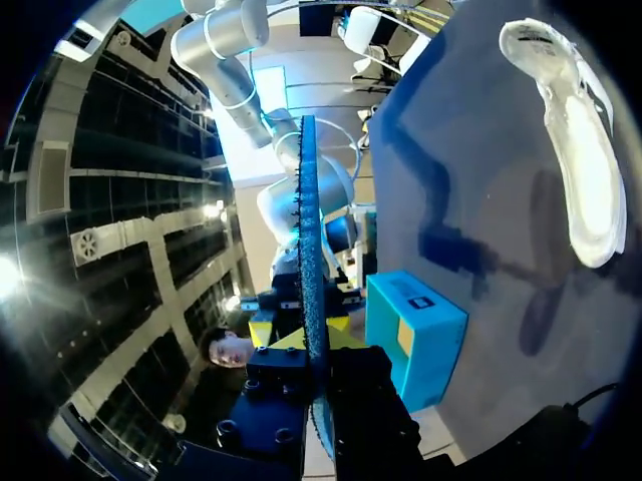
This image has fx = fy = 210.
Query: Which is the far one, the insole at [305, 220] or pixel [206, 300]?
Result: pixel [206, 300]
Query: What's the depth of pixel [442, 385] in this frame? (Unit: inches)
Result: 15.2 inches
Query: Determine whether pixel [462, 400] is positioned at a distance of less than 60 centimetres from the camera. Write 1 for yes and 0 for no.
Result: 1
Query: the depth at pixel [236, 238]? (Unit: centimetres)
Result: 592.8 centimetres
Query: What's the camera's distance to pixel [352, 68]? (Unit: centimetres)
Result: 169.9 centimetres
